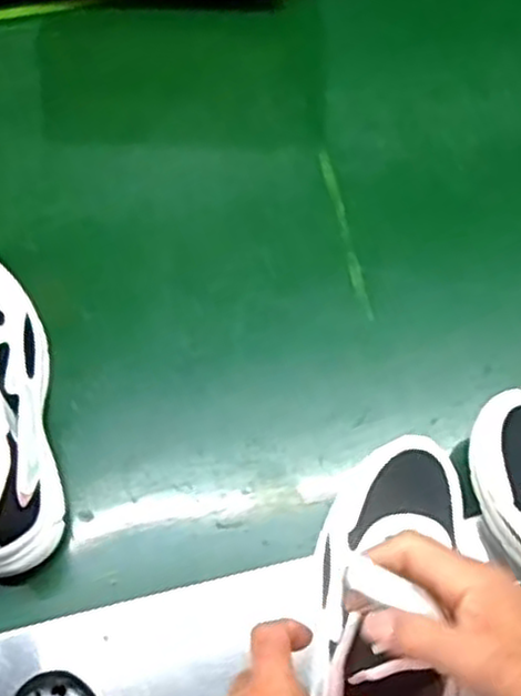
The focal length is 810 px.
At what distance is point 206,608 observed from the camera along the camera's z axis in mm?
578

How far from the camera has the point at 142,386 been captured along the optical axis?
665 mm

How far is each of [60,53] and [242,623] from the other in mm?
546

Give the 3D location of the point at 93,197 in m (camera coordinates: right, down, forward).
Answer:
(-0.143, -0.127, 0.727)

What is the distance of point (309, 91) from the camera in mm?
780

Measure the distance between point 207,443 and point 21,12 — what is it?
46.3cm

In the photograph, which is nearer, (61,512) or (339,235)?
(61,512)

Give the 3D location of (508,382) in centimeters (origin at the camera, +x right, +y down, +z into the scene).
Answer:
(20.5, 3.0, 66.4)

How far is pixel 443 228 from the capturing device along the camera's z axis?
0.73 m

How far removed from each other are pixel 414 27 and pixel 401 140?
4.80 inches

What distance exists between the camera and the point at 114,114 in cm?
77.8

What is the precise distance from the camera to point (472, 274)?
71.4 cm

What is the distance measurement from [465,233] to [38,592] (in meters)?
0.46

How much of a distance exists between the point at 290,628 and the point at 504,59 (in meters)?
0.59

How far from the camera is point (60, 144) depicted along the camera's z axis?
0.76 m

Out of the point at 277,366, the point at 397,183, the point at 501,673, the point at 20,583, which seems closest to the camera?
the point at 501,673

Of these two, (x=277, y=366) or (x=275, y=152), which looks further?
(x=275, y=152)

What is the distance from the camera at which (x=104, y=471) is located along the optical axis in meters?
0.64

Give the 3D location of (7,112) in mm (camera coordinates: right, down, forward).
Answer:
(-227, -208, 769)

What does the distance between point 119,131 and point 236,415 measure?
29.7cm

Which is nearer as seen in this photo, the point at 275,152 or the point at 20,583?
the point at 20,583

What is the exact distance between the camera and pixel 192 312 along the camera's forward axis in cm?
68.5

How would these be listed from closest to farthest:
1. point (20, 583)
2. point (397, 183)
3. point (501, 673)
1. point (501, 673)
2. point (20, 583)
3. point (397, 183)
